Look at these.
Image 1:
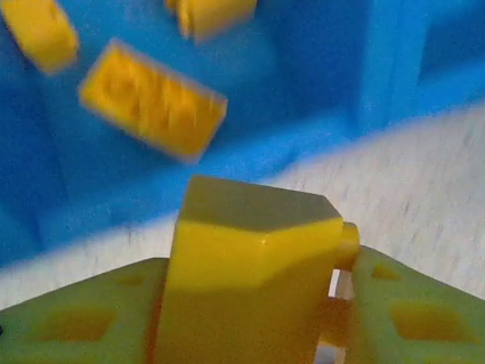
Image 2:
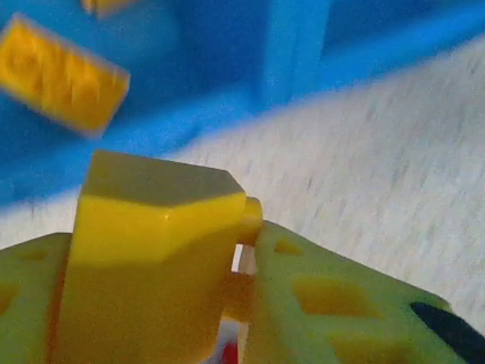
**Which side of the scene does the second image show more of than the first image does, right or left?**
Right.

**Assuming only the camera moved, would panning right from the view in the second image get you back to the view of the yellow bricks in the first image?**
No.

